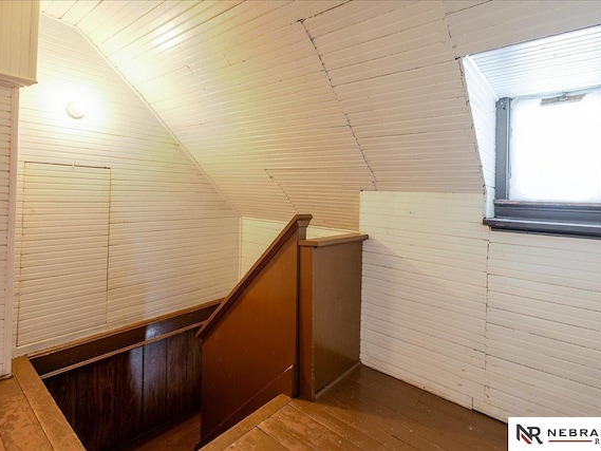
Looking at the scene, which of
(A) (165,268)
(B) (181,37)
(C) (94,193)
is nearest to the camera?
(B) (181,37)

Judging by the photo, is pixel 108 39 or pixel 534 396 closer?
pixel 534 396

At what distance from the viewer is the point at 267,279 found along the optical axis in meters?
2.27

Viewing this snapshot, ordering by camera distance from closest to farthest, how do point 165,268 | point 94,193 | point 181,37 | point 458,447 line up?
1. point 458,447
2. point 181,37
3. point 94,193
4. point 165,268

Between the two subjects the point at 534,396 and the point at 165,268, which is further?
the point at 165,268

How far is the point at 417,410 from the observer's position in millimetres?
2050

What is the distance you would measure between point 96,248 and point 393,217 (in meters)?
2.35

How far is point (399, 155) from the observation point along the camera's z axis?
7.00ft

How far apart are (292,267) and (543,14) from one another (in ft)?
5.49

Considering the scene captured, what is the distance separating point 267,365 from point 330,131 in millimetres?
1613

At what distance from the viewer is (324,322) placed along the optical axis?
2.20 m

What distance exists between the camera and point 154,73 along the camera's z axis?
100 inches

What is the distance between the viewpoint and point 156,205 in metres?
3.12

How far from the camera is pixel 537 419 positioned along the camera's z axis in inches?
72.6

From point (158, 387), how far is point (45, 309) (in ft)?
4.10

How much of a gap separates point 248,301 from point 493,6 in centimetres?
208

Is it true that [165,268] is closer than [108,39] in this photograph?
No

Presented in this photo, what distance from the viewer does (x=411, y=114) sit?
1864mm

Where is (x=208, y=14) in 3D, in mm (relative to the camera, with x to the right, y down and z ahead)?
(-500, -1150, 1851)

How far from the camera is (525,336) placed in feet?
6.29

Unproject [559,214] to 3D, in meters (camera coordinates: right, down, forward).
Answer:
(1.47, -0.06, 1.94)

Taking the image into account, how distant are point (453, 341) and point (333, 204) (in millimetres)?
1371

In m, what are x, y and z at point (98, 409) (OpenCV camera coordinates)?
(-1.65, 1.51, 2.79)
